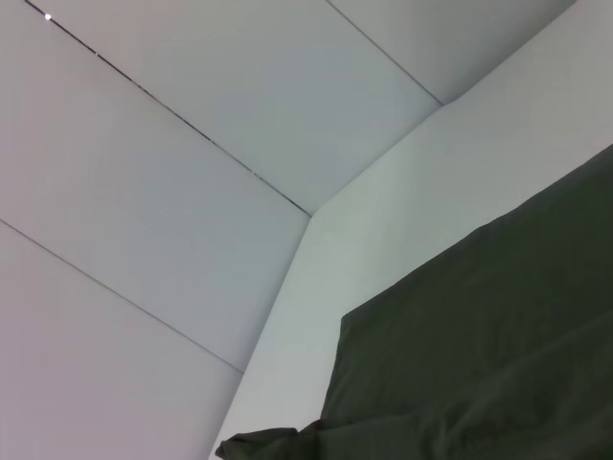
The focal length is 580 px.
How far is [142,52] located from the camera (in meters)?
1.038

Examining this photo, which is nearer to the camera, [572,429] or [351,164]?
[572,429]

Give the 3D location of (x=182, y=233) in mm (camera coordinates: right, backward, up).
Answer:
(-239, -1068, -3)

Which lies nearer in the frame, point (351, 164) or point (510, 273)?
point (510, 273)

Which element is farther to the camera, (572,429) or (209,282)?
(209,282)

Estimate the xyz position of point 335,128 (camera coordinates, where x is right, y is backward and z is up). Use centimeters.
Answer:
(4.4, -109.3, 19.4)

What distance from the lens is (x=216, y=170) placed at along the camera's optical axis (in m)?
1.153

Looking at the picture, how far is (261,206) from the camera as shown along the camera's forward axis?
3.912 ft

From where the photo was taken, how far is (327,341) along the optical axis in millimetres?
812

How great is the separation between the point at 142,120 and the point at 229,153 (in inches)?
7.08

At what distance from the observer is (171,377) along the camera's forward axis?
0.969m

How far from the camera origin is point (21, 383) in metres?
0.840

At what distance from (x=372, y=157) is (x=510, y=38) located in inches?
13.04

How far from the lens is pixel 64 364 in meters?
0.881

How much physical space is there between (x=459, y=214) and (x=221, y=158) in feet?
1.938

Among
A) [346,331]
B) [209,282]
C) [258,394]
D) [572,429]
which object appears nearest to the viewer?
[572,429]

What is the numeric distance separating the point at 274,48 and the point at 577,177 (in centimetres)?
59.4

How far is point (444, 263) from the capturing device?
67.1cm

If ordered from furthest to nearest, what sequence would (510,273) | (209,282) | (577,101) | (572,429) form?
(209,282), (577,101), (510,273), (572,429)

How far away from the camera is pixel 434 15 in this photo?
2.965 ft

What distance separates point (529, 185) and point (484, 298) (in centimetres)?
14.5

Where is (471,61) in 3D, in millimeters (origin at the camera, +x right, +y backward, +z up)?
(259, -949, 276)

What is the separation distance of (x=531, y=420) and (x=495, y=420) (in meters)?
0.035
